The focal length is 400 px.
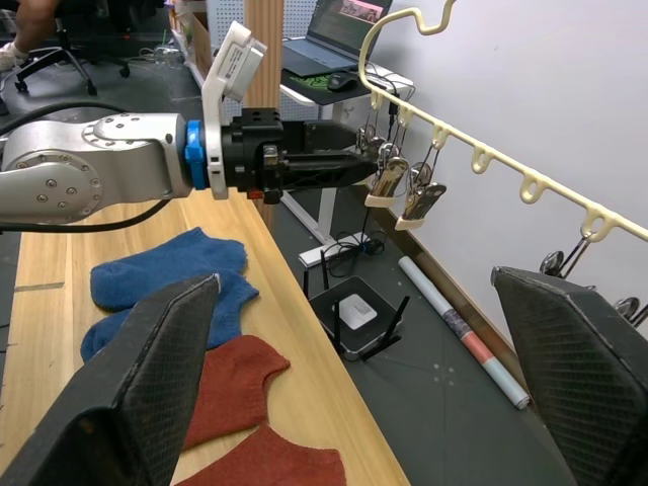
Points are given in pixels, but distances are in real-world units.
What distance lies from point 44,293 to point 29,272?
0.042 metres

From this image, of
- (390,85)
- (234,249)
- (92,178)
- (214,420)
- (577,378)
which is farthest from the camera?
(390,85)

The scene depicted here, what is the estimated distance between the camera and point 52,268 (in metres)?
0.466

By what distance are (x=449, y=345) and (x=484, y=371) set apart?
11.7 centimetres

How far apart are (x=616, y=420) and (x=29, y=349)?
0.469 meters

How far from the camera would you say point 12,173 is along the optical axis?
231 mm

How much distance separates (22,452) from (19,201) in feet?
0.798

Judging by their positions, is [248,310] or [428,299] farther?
[428,299]

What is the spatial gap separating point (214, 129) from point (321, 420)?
0.270 meters

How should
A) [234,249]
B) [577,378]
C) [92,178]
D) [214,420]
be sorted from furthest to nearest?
[234,249], [214,420], [92,178], [577,378]

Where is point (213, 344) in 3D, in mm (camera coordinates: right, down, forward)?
(-116, 106, 403)

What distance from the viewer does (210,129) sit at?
0.282 metres

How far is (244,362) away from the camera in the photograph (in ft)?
1.278

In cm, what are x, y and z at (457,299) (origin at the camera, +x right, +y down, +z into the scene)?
(41.3, 18.3, 124.7)

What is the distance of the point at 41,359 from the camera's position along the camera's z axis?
1.228ft

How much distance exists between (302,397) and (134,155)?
0.261m

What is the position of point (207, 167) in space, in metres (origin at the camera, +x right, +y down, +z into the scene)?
(-0.087, -0.054, 0.289)

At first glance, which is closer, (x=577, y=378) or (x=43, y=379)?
(x=577, y=378)

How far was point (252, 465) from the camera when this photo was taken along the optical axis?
32.1cm

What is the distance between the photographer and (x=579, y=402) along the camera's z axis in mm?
71

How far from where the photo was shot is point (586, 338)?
69mm

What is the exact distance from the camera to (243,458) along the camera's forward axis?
325mm

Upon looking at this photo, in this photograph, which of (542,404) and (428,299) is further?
(428,299)
